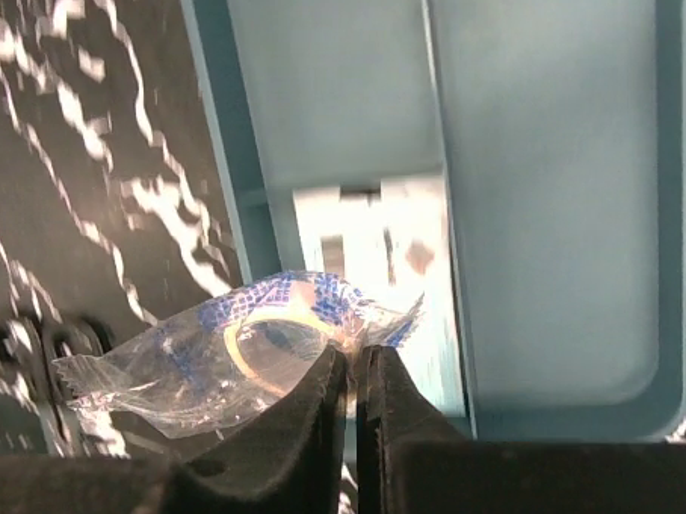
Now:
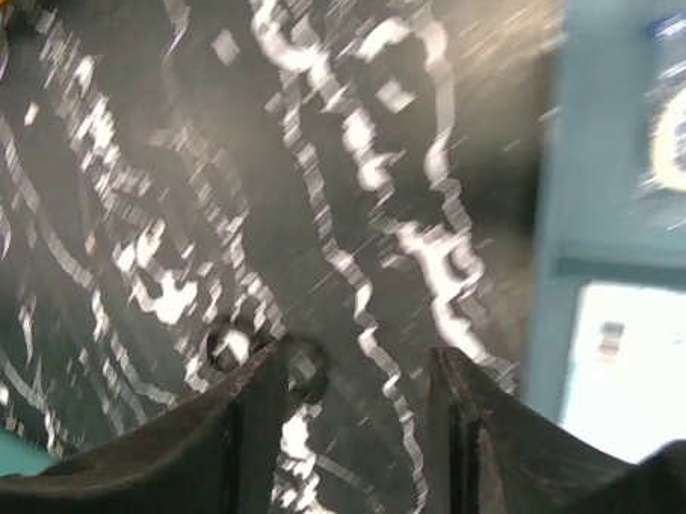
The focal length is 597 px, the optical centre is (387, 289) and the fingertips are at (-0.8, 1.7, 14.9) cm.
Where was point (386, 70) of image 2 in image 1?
[72, 42]
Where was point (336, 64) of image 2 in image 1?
[36, 45]
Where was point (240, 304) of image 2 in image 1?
[18, 295]
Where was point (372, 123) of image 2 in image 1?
[76, 94]
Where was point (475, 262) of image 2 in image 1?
[199, 206]
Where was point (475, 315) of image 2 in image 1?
[215, 256]
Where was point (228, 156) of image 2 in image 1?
out of view
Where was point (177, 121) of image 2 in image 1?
out of view
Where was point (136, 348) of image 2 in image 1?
out of view
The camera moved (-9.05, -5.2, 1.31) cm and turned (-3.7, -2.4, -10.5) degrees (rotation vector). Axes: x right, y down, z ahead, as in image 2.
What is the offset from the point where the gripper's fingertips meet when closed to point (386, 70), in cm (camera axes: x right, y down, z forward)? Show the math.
Same point in image 1: (72, 42)
Lens distortion: small
Without the rotation = (72, 42) rotated by (3.7, 2.4, 10.5) degrees = (148, -51)
Parallax in x = 148 - 386 = -238 px
Pixels from centre = 148 - 387 = -239 px
Depth = (focal length * move right - pixels from centre * move ahead) / parallax = (597 * (-9.05) - (-239) * 1.31) / (-238) = (-5402.85 - (-313.09)) / (-238) = -5089.76 / (-238) = 21.4 cm
Right of the camera = (x - centre x) * depth / focal length = (386 - 387) * 21.4 / 597 = 0.0 cm
Down from the camera = (y - centre y) * depth / focal length = (70 - 289) * 21.4 / 597 = -7.9 cm
Offset = (right, down, depth) - fingertips = (0.0, -7.9, 21.4) - (-0.8, 1.7, 14.9) = (0.8, -9.6, 6.5) cm
Is that point where the fingertips would close? no
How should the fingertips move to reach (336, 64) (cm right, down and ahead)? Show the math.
Same point in image 1: (36, 45)
Lens distortion: small
Without the rotation = (36, 45) rotated by (3.7, 2.4, 10.5) degrees = (112, -54)
Parallax in x = 112 - 336 = -224 px
Pixels from centre = 112 - 387 = -275 px
Depth = (focal length * move right - pixels from centre * move ahead) / parallax = (597 * (-9.05) - (-275) * 1.31) / (-224) = (-5402.85 - (-360.25)) / (-224) = -5042.6 / (-224) = 22.5 cm
Right of the camera = (x - centre x) * depth / focal length = (336 - 387) * 22.5 / 597 = -1.9 cm
Down from the camera = (y - centre y) * depth / focal length = (64 - 289) * 22.5 / 597 = -8.5 cm
Offset = (right, down, depth) - fingertips = (-1.9, -8.5, 22.5) - (-0.8, 1.7, 14.9) = (-1.1, -10.2, 7.6) cm
Is that point where the fingertips would close? no
